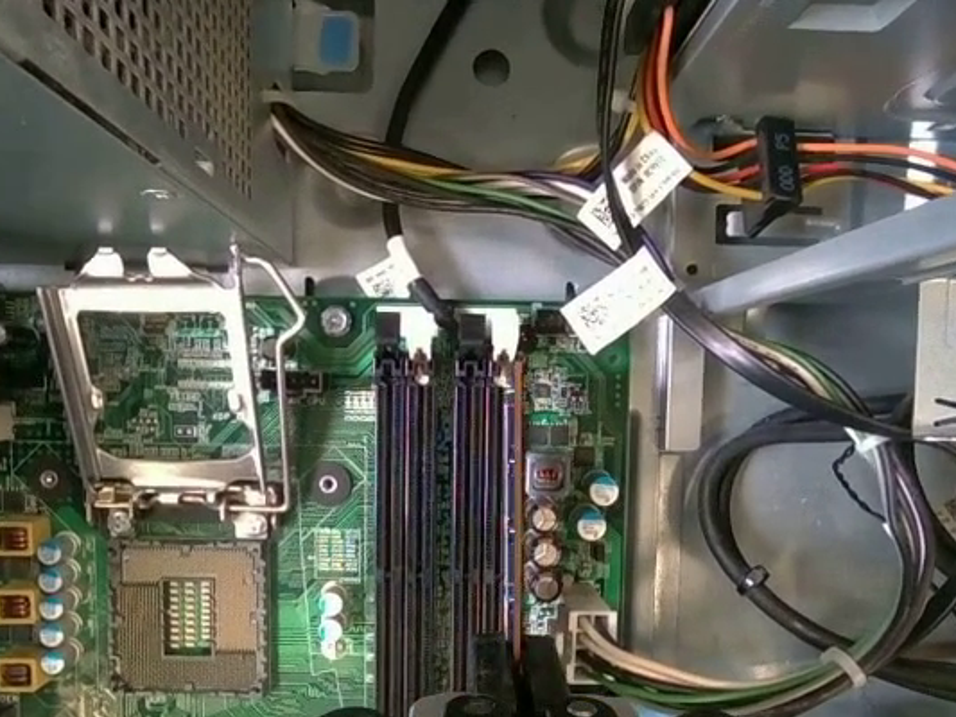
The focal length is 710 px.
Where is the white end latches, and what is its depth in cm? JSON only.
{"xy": [429, 325], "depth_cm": 17.2}
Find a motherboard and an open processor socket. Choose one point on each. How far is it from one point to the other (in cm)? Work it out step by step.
Motherboard: pixel (321, 536), depth ≈ 19.2 cm
Open processor socket: pixel (178, 608), depth ≈ 19.1 cm
Offset in the image plane ≈ 4.4 cm
Depth offset = 19.2 − 19.1 = 0.1 cm
Total distance = √(offset in the image plane² + depth offset²) = √(4.4² + 0.1²) = 4.4 cm
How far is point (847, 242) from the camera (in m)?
0.108
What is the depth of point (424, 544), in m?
0.188
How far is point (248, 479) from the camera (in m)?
0.185
